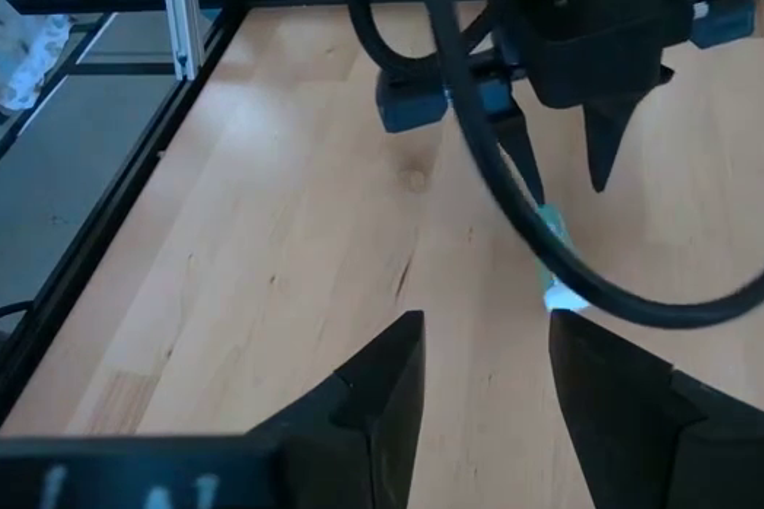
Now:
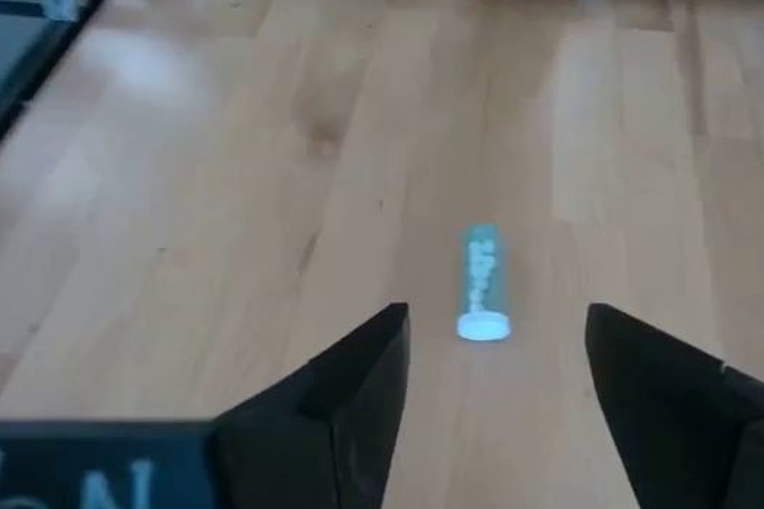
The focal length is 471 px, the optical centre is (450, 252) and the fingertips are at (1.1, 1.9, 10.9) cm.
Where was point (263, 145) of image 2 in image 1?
[357, 179]
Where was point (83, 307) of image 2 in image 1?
[207, 333]
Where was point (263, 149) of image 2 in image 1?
[357, 183]
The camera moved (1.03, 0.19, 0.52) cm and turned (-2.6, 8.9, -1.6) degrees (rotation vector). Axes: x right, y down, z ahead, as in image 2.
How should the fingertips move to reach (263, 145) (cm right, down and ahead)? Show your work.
In image 1: (357, 179)
Lens distortion: small, but there's too little parallax to triangulate reliably
Depth by eye ≈ 31.5 cm
Right of the camera ≈ -12.6 cm
Down from the camera ≈ -7.3 cm
Offset = (right, down, depth) - fingertips = (-12.6, -7.3, 31.5) - (1.1, 1.9, 10.9) = (-13.7, -9.2, 20.6) cm
Between the fingers? no
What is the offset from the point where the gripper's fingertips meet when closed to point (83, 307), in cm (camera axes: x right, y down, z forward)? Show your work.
In image 1: (207, 333)
Lens distortion: small, but there's too little parallax to triangulate reliably
Depth by eye ≈ 26.0 cm
Right of the camera ≈ -20.6 cm
Down from the camera ≈ 3.0 cm
Offset = (right, down, depth) - fingertips = (-20.6, 3.0, 26.0) - (1.1, 1.9, 10.9) = (-21.7, 1.1, 15.1) cm
Between the fingers? no
